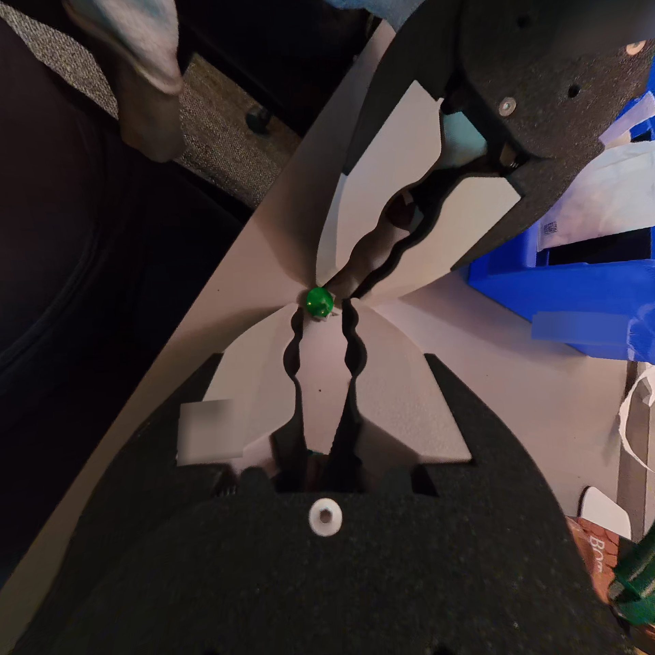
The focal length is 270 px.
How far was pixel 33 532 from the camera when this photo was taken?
178 mm

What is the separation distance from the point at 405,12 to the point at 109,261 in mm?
223

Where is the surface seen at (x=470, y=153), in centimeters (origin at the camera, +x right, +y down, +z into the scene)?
(6.8, -8.3, 13.0)

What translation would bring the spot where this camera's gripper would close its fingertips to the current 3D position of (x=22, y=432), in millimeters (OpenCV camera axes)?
(-186, 75, 25)

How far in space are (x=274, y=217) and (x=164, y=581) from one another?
141 mm

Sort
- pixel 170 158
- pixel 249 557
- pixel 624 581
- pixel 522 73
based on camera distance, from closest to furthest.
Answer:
1. pixel 249 557
2. pixel 522 73
3. pixel 624 581
4. pixel 170 158

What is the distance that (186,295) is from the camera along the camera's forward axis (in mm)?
234

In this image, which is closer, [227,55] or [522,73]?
[522,73]

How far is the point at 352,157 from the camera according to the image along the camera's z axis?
0.379ft

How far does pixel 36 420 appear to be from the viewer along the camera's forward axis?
0.568 ft

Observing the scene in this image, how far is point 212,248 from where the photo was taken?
9.87 inches

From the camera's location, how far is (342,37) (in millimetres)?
206

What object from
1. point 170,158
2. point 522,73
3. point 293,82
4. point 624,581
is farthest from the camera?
point 170,158

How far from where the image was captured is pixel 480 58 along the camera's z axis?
0.097 meters

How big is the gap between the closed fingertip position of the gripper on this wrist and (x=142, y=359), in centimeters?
17.6

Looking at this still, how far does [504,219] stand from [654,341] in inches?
9.11

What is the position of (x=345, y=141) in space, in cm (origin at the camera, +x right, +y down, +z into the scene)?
(1.1, -11.7, 17.2)

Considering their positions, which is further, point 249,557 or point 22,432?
point 22,432

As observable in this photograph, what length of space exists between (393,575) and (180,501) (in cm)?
4.1

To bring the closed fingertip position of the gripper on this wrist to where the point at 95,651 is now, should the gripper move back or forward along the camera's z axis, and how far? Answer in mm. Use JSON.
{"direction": "back", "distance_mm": 107}

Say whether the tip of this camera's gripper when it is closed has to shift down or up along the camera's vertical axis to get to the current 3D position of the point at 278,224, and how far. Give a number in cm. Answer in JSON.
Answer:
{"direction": "up", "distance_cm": 4.4}

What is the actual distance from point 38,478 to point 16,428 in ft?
0.120

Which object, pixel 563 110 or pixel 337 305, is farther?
pixel 337 305

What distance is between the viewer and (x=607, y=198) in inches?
9.68

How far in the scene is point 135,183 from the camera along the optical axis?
0.694 ft

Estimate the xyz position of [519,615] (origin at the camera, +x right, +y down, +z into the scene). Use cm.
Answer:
(2.7, 4.1, 3.9)

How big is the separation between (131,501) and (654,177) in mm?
387
